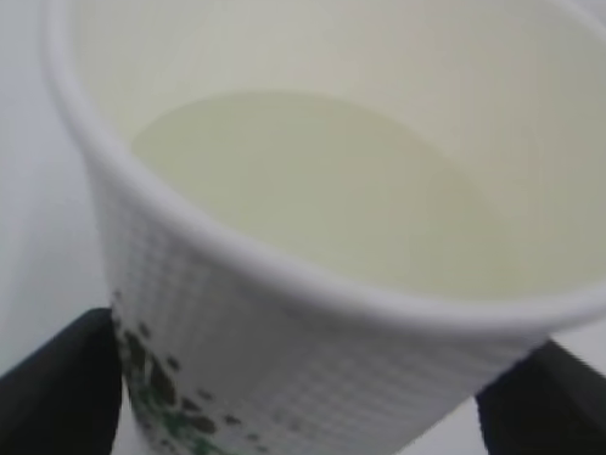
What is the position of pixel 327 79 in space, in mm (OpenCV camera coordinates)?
(5, -32, 128)

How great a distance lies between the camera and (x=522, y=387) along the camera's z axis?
0.10 m

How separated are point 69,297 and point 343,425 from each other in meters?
0.13

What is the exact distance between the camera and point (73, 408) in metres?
0.10

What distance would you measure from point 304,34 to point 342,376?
0.08m

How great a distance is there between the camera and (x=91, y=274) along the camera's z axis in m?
0.19

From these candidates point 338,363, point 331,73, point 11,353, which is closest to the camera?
point 338,363

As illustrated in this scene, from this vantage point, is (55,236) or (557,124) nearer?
(557,124)

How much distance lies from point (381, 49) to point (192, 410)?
3.08 inches

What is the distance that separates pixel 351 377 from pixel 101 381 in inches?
2.17

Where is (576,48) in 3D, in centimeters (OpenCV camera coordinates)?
(4.4, -2.9, 9.8)

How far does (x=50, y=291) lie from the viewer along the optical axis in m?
0.18

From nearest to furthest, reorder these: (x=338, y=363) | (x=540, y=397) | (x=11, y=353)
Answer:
(x=338, y=363) → (x=540, y=397) → (x=11, y=353)

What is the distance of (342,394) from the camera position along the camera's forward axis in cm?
7.6

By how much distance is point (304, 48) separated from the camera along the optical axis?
12.3 cm

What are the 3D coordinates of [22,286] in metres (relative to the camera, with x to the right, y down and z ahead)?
(-0.086, 0.018, 0.184)

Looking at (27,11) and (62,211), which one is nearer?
(62,211)

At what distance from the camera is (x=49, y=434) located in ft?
0.29

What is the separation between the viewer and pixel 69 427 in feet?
0.31

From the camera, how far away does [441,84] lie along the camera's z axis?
0.12 meters

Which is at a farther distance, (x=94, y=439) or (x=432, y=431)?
(x=432, y=431)
